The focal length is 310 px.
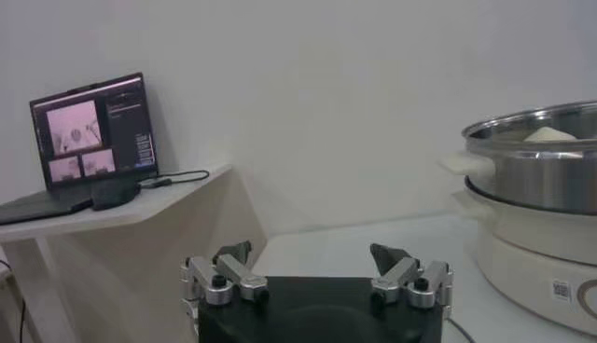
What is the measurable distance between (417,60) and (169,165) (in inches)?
25.65

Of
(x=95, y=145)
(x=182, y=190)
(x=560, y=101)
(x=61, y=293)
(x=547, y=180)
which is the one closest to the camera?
(x=547, y=180)

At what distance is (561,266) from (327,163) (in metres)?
0.47

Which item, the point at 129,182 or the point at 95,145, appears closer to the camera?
the point at 129,182

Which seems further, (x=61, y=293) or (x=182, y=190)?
(x=61, y=293)

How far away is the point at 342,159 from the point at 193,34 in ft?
1.51

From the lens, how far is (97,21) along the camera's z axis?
75.8cm

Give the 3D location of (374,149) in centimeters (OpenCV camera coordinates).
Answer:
(17.0, -5.3, 70.2)

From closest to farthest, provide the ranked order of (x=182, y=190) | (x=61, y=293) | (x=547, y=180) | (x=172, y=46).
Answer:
(x=547, y=180)
(x=182, y=190)
(x=172, y=46)
(x=61, y=293)

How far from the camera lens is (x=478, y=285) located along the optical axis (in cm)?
44.6

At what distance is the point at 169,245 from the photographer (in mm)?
858

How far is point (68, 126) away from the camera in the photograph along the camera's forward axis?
0.80 meters

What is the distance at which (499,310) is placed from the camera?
39.3 centimetres

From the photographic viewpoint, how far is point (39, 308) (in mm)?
841

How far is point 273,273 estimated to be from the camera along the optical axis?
1.991ft

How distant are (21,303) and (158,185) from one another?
0.83 metres

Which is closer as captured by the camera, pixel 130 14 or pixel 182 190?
pixel 182 190

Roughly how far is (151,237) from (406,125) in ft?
2.42

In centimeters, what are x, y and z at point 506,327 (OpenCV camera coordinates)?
(25.1, 18.8, 36.8)

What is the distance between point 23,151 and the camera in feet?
2.88

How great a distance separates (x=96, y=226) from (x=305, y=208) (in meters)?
0.44

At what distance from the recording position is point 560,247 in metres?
0.33

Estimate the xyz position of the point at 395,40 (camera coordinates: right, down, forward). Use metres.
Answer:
(0.202, -0.280, 0.647)
